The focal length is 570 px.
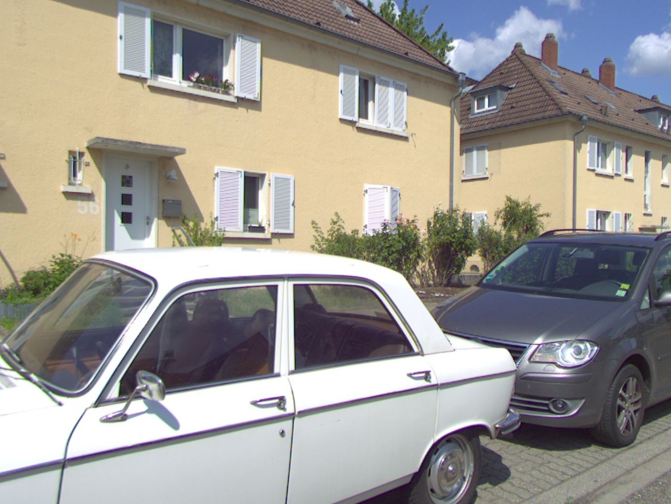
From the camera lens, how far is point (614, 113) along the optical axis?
25.9m

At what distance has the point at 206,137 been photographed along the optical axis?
39.2ft

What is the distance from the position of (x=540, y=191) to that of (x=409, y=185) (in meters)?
9.47

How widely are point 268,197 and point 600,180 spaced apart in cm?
1649

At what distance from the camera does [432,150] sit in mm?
16753

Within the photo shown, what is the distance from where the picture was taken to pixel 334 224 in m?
14.4

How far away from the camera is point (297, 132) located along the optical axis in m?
13.6

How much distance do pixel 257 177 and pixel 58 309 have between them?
413 inches

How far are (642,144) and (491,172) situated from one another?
7094 millimetres

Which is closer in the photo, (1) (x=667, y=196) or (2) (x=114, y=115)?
(2) (x=114, y=115)

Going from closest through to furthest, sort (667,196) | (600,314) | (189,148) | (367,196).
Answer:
(600,314), (189,148), (367,196), (667,196)

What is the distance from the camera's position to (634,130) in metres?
25.0

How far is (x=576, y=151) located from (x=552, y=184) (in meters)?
1.50

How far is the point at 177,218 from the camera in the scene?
1160 cm

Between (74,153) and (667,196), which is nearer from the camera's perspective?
(74,153)

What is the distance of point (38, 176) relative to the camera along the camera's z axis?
9849 mm

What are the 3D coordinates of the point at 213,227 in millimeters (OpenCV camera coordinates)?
(-2544, -501, 11750)

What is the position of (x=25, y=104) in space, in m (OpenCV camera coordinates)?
(-5.38, -2.46, 9.73)

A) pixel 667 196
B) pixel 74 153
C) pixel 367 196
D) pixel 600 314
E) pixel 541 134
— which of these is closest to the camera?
pixel 600 314

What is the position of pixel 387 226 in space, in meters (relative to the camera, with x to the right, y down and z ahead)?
(1.12, -0.54, 12.36)

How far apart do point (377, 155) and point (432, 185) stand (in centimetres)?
234

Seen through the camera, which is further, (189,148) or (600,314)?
(189,148)

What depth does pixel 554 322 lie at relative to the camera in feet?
14.3
